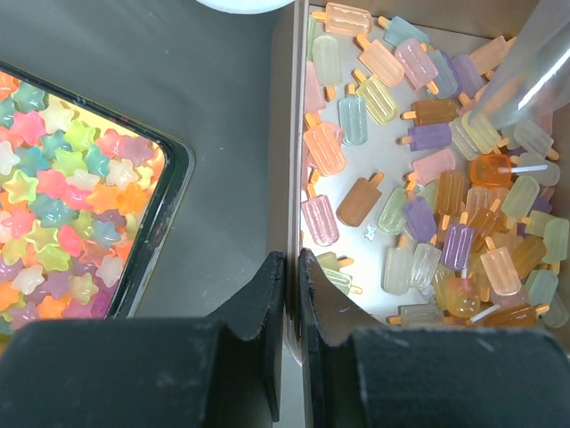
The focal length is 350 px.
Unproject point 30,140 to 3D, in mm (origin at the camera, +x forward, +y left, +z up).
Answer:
(223, 168, 48)

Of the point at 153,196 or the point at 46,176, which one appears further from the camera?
the point at 46,176

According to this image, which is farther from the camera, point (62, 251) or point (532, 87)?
point (62, 251)

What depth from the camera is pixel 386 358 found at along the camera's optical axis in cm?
3.3

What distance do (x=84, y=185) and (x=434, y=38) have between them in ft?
0.811

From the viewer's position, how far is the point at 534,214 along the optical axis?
235 millimetres

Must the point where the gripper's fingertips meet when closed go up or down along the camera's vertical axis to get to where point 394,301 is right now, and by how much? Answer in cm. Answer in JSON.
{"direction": "down", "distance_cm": 4.1}

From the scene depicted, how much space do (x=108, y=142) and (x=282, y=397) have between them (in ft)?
0.720

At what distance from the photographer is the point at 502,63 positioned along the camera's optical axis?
20.9 centimetres

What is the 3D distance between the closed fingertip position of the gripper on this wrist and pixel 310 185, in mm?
85

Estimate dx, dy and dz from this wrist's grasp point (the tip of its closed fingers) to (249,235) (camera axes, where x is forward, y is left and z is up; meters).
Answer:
(0.097, 0.029, 0.004)

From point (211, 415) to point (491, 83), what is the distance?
0.252m

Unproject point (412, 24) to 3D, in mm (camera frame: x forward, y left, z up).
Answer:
(219, -78, 120)

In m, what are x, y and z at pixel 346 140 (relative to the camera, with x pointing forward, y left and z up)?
(0.224, -0.037, 0.048)

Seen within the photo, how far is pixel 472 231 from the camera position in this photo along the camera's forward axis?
0.765ft

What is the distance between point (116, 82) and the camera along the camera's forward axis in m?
0.230

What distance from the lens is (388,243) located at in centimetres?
23.3

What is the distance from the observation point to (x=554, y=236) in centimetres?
23.2

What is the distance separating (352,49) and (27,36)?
211 mm

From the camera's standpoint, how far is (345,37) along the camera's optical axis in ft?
0.707

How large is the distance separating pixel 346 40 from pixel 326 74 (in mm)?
25

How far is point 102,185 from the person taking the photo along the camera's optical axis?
22.8cm

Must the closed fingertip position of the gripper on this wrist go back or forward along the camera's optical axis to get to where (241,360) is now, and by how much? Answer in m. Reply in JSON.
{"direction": "back", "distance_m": 0.100}

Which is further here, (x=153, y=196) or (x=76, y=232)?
(x=76, y=232)

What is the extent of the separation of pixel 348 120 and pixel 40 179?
0.671 ft
